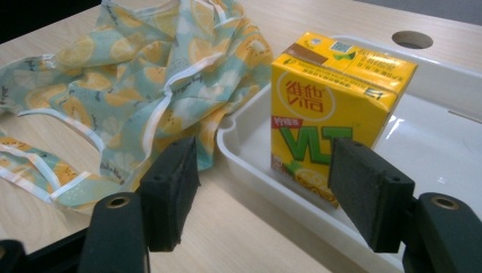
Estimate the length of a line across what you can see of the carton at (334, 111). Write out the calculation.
True size: about 6.3 cm
Edges: (272, 75), (377, 136)
Apparent size = sqrt((377 - 272)^2 + (136 - 75)^2) = 121 px
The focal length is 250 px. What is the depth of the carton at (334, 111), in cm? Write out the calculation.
Depth = focal length * true size / apparent size = 250 * 6.3 / 121 = 13.0 cm
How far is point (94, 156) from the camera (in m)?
0.25
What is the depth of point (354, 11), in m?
0.40
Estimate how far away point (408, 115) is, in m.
0.24
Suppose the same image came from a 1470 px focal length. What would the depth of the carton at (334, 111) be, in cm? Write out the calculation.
Depth = focal length * true size / apparent size = 1470 * 6.3 / 121 = 76.5 cm
